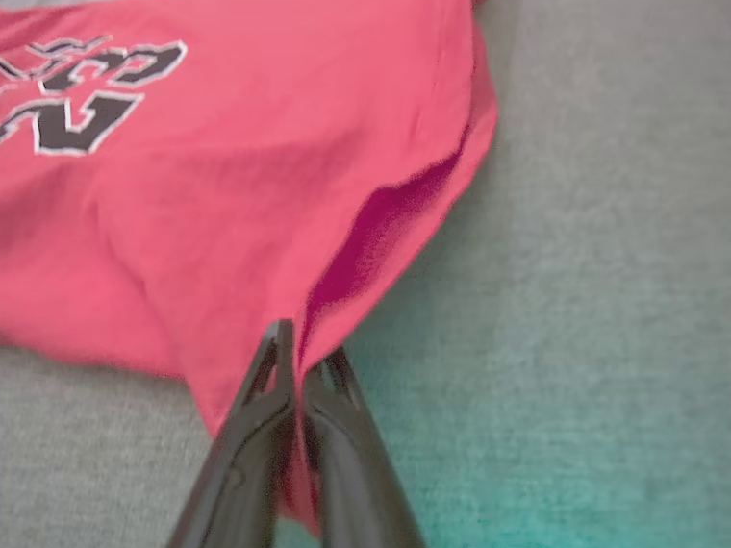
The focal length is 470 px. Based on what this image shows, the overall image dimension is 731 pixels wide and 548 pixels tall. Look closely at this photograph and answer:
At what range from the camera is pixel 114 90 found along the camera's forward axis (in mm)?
201

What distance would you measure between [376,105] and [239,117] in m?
0.05

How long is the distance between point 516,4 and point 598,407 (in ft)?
0.55

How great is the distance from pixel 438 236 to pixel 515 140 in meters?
0.04

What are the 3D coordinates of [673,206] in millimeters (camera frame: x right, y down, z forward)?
(74, -16, 127)

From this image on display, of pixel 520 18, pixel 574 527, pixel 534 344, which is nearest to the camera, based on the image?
pixel 574 527

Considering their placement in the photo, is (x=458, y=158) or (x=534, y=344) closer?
(x=534, y=344)

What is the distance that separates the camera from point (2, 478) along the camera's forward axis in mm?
103

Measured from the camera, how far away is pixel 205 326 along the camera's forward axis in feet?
0.36

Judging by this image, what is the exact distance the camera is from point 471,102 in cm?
14.7

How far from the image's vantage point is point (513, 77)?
167 mm

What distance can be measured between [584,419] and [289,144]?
0.342 feet

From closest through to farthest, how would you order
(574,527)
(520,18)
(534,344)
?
(574,527), (534,344), (520,18)

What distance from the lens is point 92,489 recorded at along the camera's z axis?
0.10 meters

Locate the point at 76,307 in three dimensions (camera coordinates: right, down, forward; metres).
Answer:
(-0.082, 0.009, 0.125)

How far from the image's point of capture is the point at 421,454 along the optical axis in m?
0.10

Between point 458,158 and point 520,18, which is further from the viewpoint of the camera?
point 520,18

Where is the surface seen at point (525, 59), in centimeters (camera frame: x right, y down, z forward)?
(5.4, -7.3, 17.4)

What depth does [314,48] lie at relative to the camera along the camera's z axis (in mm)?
195

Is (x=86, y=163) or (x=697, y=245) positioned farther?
(x=86, y=163)

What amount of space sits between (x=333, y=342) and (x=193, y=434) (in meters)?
0.04

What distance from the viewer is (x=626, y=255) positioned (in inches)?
4.72

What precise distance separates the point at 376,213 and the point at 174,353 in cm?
6.3
